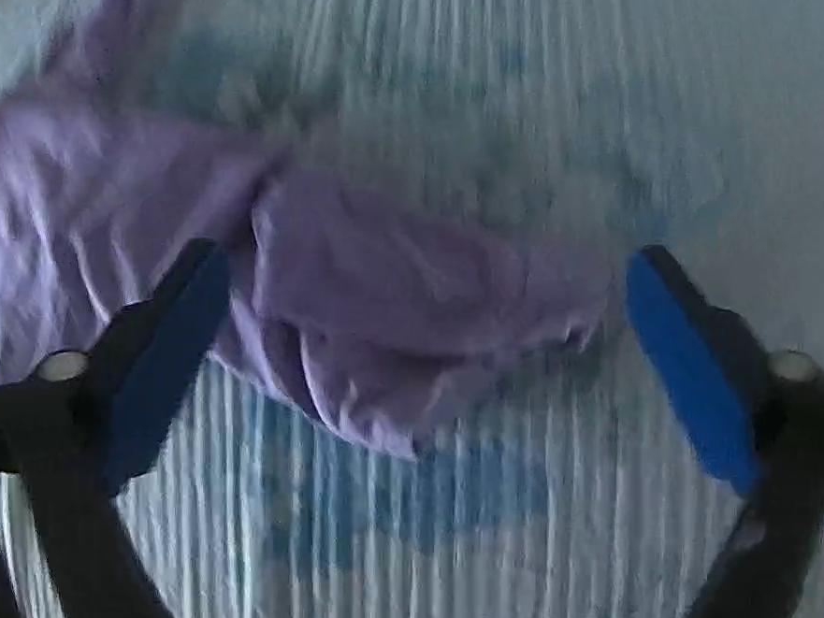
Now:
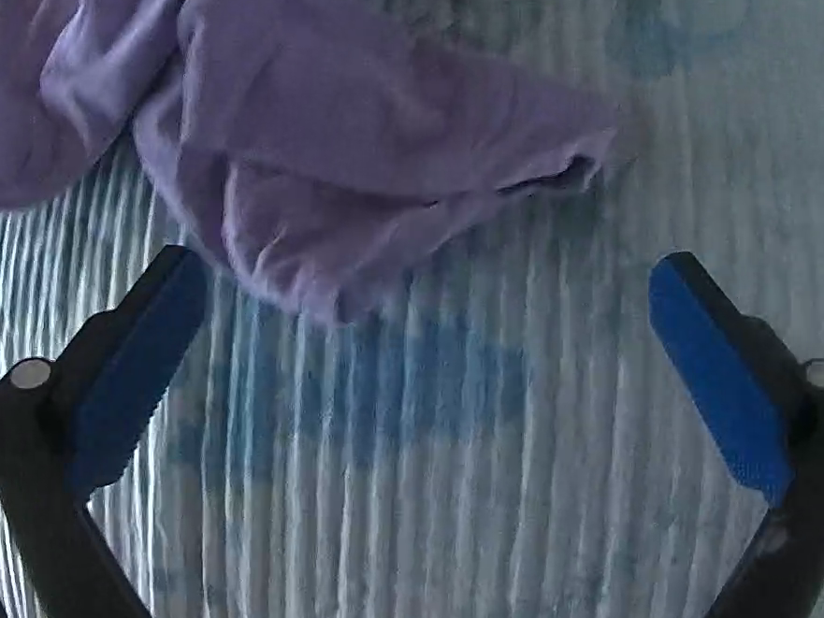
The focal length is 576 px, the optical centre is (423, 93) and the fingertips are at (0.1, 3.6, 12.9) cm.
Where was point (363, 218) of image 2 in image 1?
[418, 377]
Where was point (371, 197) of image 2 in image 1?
[422, 361]
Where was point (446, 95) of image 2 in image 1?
[476, 273]
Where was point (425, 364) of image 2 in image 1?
[471, 477]
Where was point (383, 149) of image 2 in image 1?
[429, 325]
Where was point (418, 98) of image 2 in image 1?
[454, 284]
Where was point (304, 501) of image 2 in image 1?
[379, 581]
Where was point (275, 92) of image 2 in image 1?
[333, 270]
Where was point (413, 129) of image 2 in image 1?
[452, 309]
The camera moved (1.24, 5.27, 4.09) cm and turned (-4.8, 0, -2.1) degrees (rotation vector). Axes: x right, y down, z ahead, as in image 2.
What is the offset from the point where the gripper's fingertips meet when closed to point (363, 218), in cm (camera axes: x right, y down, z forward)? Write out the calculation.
Match in image 1: (418, 377)
Lens distortion: too large to triangulate
Depth by eye ≈ 16.5 cm
Right of the camera = (x − centre x) × depth / focal length = (363 − 423) × 16.5 / 576 = -1.7 cm
Down from the camera = (y − centre y) × depth / focal length = (218 − 93) × 16.5 / 576 = 3.6 cm
Offset = (right, down, depth) − fingertips = (-1.7, 3.6, 16.5) − (0.1, 3.6, 12.9) = (-1.8, 0.0, 3.6) cm
Would the fingertips close on that exact spot? no
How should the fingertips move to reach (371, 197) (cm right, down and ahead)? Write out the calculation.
Match in image 1: (422, 361)
Lens distortion: too large to triangulate
Depth by eye ≈ 16.7 cm
Right of the camera = (x − centre x) × depth / focal length = (371 − 423) × 16.7 / 576 = -1.5 cm
Down from the camera = (y − centre y) × depth / focal length = (197 − 93) × 16.7 / 576 = 3.0 cm
Offset = (right, down, depth) − fingertips = (-1.5, 3.0, 16.7) − (0.1, 3.6, 12.9) = (-1.6, -0.6, 3.8) cm
Would the fingertips close on that exact spot? no
